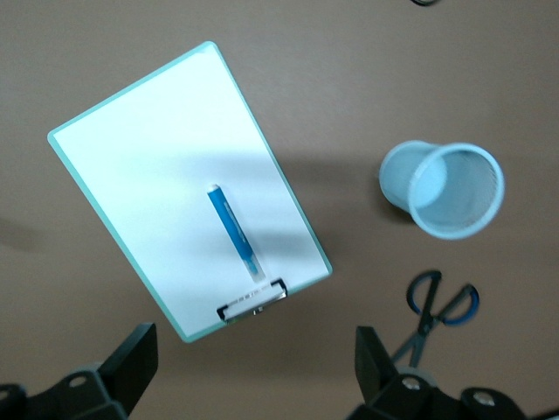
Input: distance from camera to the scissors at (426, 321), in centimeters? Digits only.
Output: 45.2
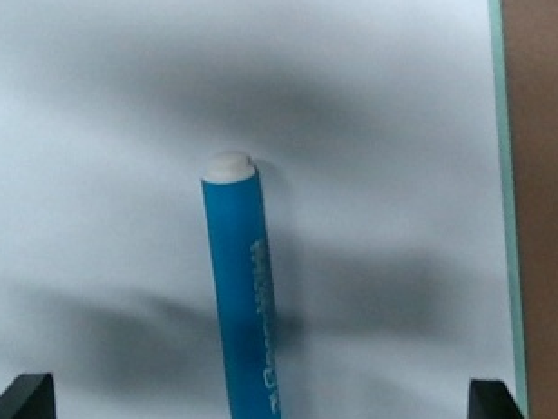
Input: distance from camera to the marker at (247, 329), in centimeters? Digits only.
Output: 20.8
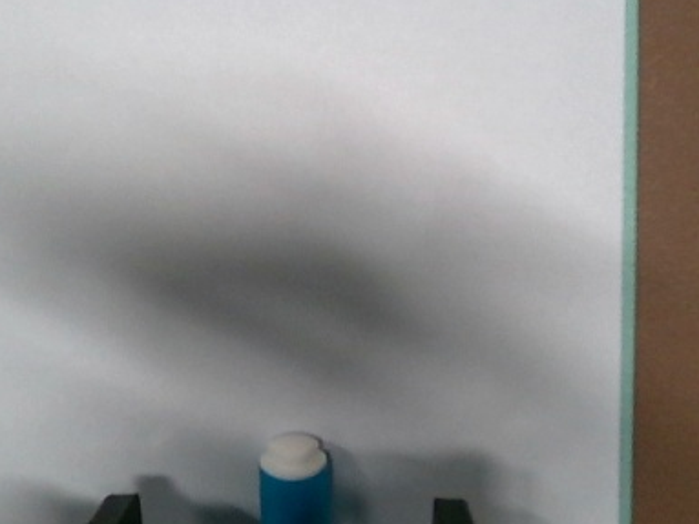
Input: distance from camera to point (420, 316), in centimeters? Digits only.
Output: 16.4
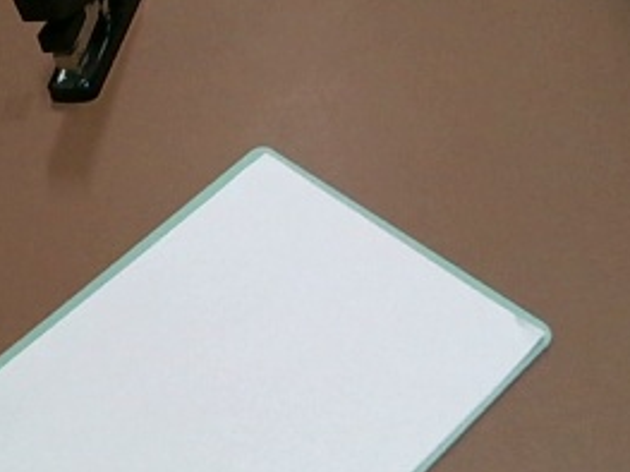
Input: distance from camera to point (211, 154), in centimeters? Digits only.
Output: 60.3
